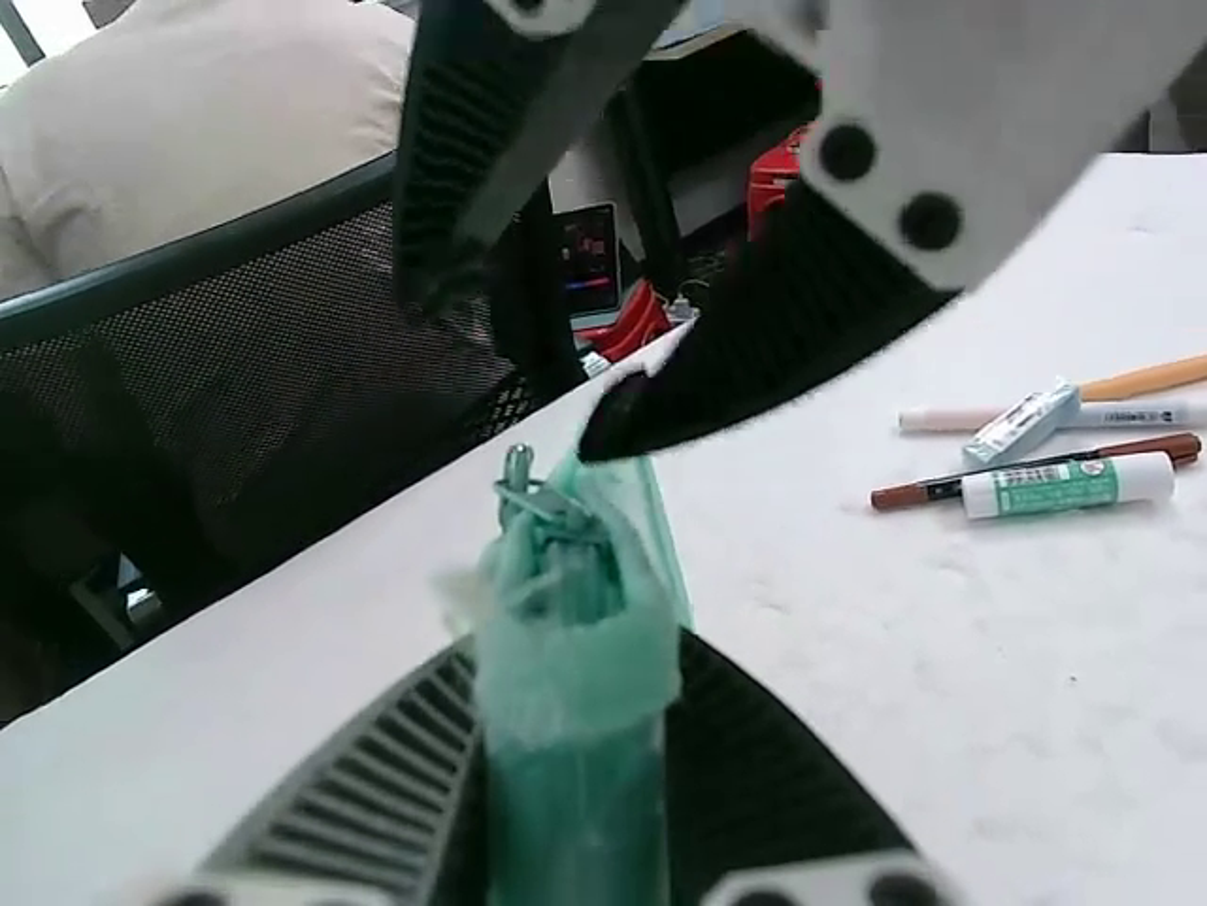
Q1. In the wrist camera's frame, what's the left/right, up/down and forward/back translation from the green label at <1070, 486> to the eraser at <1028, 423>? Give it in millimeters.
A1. left: 2 millimetres; up: 28 millimetres; forward: 32 millimetres

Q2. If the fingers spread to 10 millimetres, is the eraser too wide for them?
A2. yes

